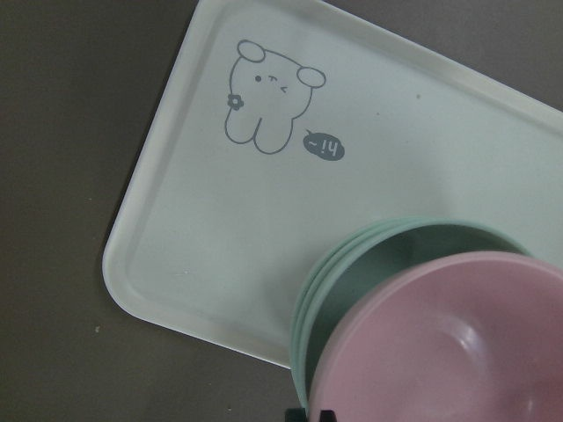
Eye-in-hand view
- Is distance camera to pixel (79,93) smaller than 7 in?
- No
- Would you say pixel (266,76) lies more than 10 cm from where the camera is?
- Yes
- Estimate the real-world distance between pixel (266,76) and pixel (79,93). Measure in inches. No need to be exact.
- Roughly 5 in
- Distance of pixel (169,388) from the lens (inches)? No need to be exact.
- Roughly 10 in
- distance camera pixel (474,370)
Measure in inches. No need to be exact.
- Roughly 8 in
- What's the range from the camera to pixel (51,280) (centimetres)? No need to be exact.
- Roughly 25 cm
